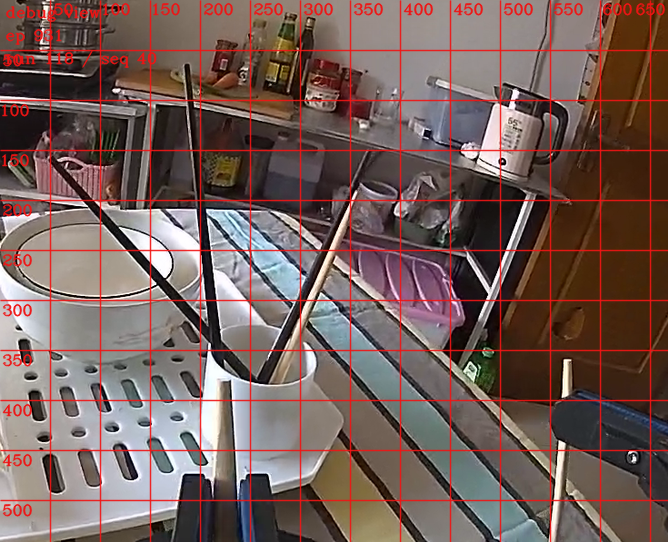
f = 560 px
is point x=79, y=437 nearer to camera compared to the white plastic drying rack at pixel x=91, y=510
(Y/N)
N
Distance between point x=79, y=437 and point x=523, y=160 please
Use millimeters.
1334
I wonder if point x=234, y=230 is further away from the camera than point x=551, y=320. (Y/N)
N
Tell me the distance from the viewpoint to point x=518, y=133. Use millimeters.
1367
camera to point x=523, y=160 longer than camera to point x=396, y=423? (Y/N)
Y
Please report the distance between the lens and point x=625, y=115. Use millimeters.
1432
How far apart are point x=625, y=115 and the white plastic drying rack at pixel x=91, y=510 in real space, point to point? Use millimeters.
1647
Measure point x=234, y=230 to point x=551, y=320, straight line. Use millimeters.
1349
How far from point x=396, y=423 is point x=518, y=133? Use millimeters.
1136
